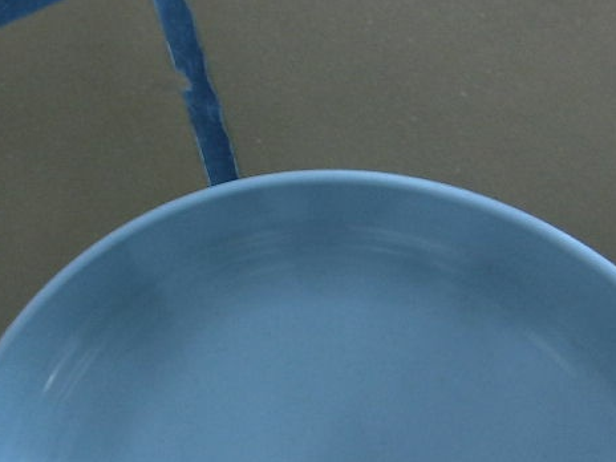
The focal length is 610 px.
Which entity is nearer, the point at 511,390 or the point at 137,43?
the point at 511,390

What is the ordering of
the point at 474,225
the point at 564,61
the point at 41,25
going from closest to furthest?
the point at 474,225 < the point at 564,61 < the point at 41,25

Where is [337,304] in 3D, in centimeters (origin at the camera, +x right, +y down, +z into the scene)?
(0.8, 1.9, 15.9)

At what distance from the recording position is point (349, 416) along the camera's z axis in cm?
15.7

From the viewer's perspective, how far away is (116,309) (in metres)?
0.159

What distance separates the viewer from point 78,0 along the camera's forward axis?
7.32 inches

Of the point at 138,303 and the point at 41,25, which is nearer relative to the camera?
the point at 138,303

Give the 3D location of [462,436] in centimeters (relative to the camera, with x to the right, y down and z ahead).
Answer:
(3.8, 5.1, 15.2)

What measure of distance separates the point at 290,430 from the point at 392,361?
32 mm

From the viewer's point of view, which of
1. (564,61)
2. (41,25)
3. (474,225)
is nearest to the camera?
(474,225)

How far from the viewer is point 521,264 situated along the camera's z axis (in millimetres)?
144

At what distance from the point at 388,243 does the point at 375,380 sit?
3.6cm

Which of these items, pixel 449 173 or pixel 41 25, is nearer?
pixel 449 173

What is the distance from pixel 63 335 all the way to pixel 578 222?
0.135 meters

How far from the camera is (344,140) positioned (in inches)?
6.68

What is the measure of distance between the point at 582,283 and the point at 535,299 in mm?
11

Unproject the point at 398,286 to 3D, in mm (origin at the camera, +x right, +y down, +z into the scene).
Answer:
(23, 14, 156)

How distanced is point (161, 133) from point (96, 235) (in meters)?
0.035

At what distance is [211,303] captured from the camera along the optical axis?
0.529ft

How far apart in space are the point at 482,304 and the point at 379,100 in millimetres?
61

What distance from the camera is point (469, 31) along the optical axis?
16.8 cm

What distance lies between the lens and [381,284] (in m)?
0.156

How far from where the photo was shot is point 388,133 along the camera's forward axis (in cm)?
16.8
